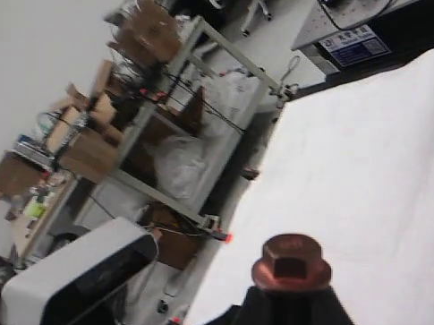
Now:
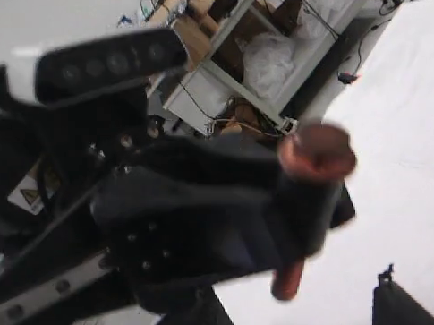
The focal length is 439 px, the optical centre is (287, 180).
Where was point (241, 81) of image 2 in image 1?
[154, 185]
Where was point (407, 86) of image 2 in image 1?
[302, 175]
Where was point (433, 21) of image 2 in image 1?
[315, 116]
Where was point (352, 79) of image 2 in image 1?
[254, 175]
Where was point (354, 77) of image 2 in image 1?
[256, 173]
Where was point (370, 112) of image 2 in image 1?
[274, 203]
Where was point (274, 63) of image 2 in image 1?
[185, 163]
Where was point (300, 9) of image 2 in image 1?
[202, 111]
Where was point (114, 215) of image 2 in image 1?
moved
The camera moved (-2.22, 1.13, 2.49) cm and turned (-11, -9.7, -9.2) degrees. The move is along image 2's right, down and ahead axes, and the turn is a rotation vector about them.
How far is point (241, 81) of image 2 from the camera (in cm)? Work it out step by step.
Match in image 1: (154, 185)
Lens distortion: small
Without the rotation = (154, 185) rotated by (11, 9.7, 9.2) degrees = (238, 86)
Shift in y = 86 − 81 = 5 px, too small to triangulate
Estimated depth ≈ 283.0 cm
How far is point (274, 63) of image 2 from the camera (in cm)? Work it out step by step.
Match in image 1: (185, 163)
Lens distortion: small
Without the rotation = (185, 163) rotated by (11, 9.7, 9.2) degrees = (270, 68)
Shift in y = 68 − 63 = 5 px, too small to triangulate
Estimated depth ≈ 267.3 cm
